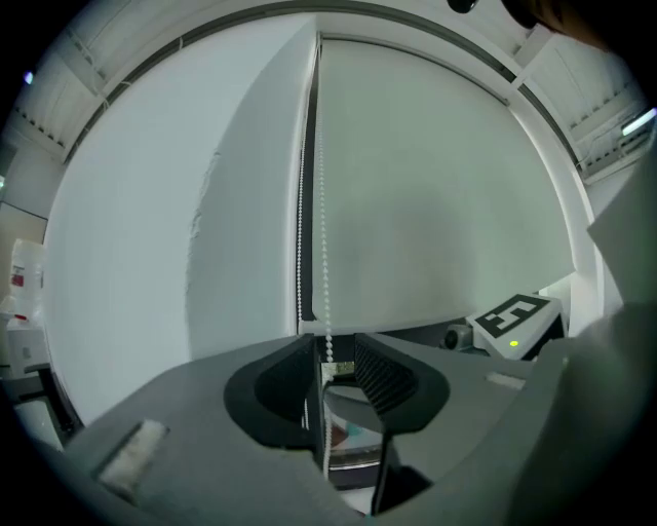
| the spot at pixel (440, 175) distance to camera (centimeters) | 26.7 |
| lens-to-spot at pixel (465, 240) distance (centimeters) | 24.3 |
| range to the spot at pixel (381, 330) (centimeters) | 21.4 |
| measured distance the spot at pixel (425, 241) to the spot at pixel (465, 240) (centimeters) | 10.1 |
